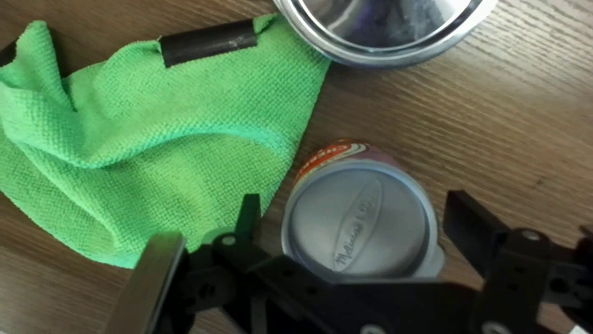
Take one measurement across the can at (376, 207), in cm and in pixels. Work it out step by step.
Physical span ~ 6.9 cm
Endpoints: (284, 213), (431, 205)
Span in the image = sqrt((431 - 284)**2 + (213 - 205)**2) = 147 px
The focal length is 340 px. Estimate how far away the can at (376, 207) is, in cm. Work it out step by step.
Depth = focal length * physical span / span in the image = 340 * 6.9 / 147 = 16.0 cm
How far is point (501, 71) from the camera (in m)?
0.184
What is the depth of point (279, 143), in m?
0.187
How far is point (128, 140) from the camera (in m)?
0.175
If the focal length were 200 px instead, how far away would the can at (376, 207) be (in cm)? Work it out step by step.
Depth = focal length * physical span / span in the image = 200 * 6.9 / 147 = 9.4 cm
